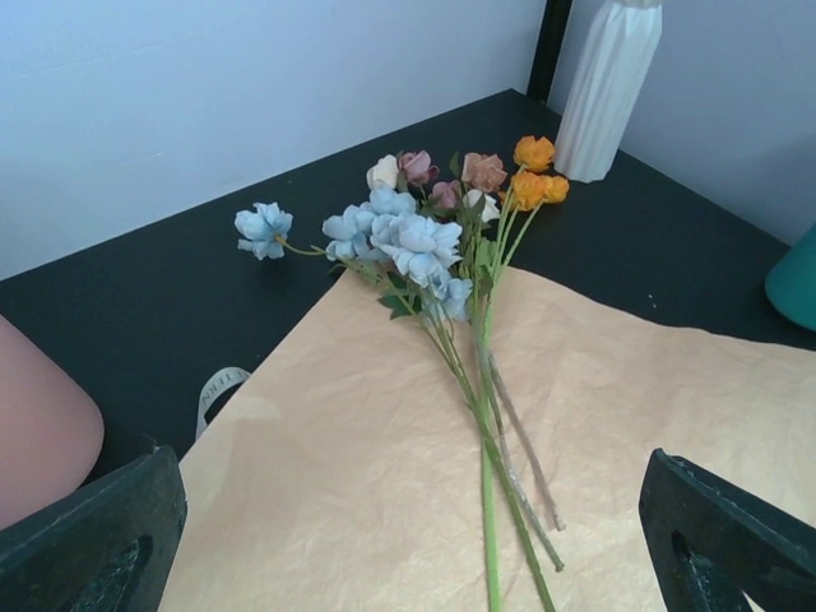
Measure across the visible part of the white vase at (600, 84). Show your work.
Actual size ≈ 7.8 cm
Edge pixels: (575, 75), (636, 97)
Apparent size = √((636 − 575)² + (97 − 75)²) = 65 px
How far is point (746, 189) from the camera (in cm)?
69.1
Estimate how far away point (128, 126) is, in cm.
51.8
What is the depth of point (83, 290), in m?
0.53
